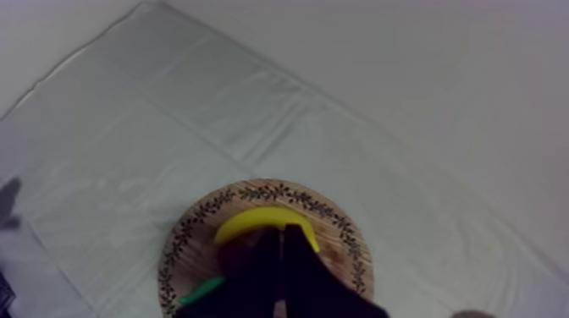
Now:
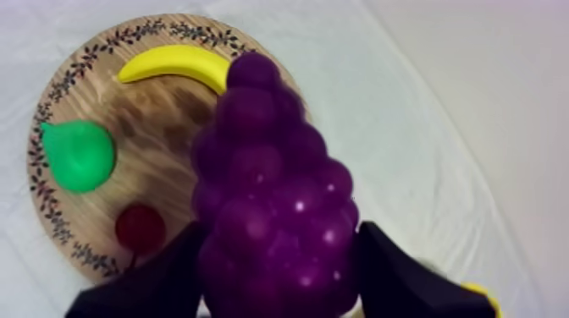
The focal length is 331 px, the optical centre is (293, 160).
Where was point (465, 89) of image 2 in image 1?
[485, 168]
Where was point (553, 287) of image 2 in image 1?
out of view
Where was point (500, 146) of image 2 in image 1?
[524, 203]
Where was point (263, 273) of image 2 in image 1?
out of view
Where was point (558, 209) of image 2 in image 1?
out of view
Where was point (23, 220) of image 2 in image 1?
out of view
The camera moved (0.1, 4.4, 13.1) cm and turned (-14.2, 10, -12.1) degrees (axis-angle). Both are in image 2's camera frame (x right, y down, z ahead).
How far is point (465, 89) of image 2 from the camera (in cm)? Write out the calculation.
Same point in image 1: (485, 168)
Lens distortion: too large to triangulate
Depth by eye ≈ 40.1 cm
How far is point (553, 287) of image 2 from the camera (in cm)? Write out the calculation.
Same point in image 1: out of view, so can't triangulate
Depth by eye ≈ 42.5 cm
